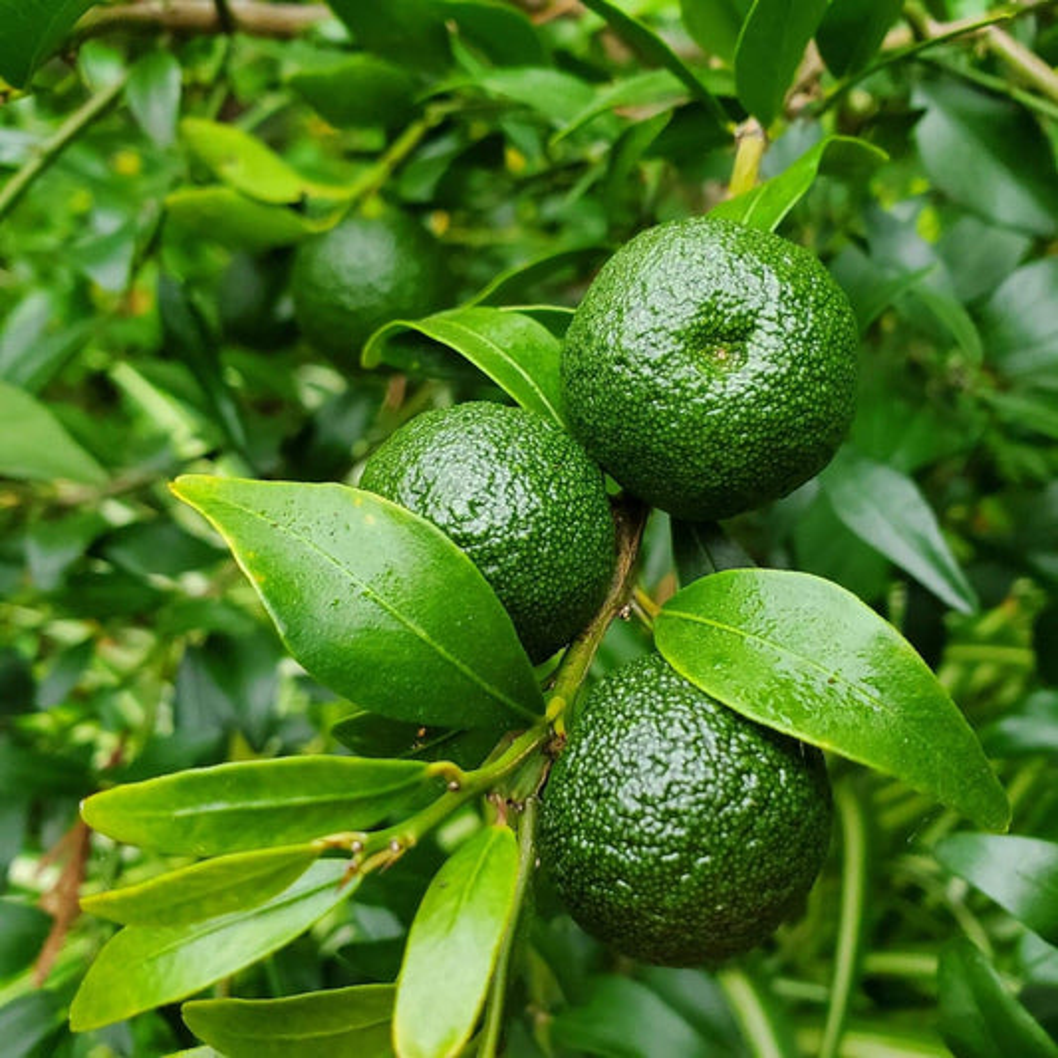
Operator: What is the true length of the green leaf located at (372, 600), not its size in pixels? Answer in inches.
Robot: 2.2
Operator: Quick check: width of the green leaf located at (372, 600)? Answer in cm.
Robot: 2.5
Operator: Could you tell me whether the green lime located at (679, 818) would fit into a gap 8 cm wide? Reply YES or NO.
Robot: YES
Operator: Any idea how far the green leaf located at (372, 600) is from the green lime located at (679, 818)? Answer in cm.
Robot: 5.0
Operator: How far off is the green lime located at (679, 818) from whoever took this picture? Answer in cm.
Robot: 21.2
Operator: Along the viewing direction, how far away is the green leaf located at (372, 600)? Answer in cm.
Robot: 20.9
